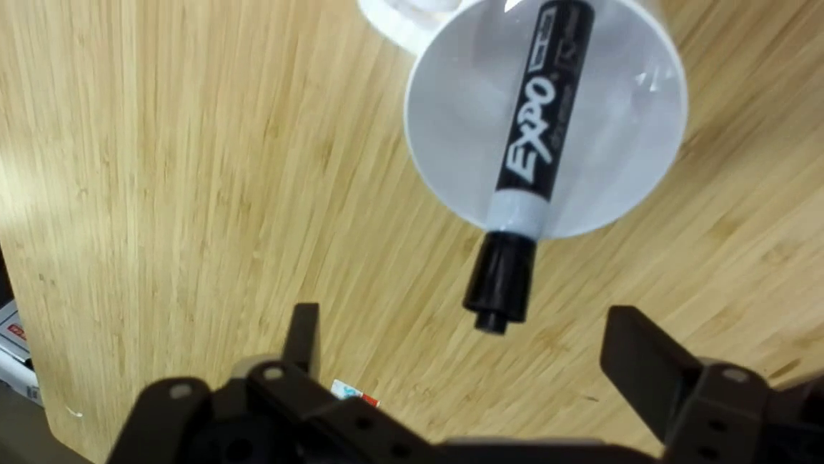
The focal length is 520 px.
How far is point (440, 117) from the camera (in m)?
0.157
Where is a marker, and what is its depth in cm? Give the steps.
Position in the image: (498, 292)
Edge pixels: (503, 158), (556, 171)
Size in the image = √((556 − 503)² + (171 − 158)²) = 55 px
Physical size ≈ 1.5 cm
Depth = focal length × physical size / size in the image = 520 × 1.5 / 55 = 14.2 cm
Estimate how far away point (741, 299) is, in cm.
23.1
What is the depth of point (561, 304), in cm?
27.0
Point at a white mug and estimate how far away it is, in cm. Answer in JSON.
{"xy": [469, 38], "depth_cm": 14.9}
